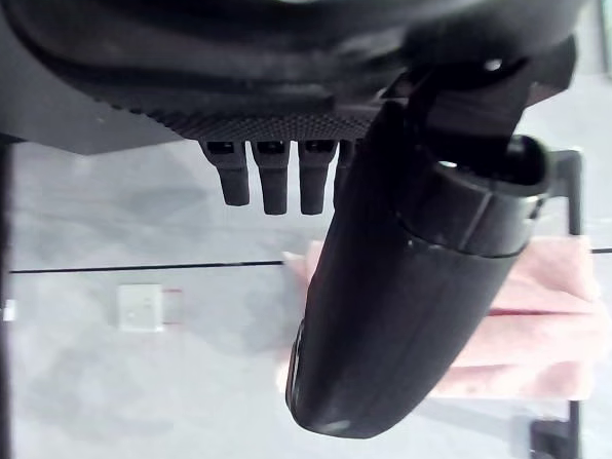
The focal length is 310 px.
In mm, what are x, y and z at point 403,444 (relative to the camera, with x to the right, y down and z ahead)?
(139, 307, 430)

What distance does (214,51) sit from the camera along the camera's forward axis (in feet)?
0.152

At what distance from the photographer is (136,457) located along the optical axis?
567mm

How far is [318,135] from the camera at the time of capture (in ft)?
0.286

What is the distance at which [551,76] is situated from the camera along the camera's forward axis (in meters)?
0.054

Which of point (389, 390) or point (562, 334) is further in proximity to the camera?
point (562, 334)

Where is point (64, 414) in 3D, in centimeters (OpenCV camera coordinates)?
(-47.5, 36.5, 62.0)

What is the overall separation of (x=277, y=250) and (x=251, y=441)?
320 mm

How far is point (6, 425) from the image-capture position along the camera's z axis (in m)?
0.669

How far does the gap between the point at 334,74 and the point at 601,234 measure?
0.479 meters

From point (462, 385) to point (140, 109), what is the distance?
414 mm

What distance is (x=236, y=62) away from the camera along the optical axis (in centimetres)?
4.8

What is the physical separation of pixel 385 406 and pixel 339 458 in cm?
50.3

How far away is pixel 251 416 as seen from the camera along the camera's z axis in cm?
50.1

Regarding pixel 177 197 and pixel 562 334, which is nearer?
pixel 562 334

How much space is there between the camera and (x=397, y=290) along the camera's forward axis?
50 millimetres

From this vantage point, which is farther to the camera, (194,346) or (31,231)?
(31,231)

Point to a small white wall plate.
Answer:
(140, 307)
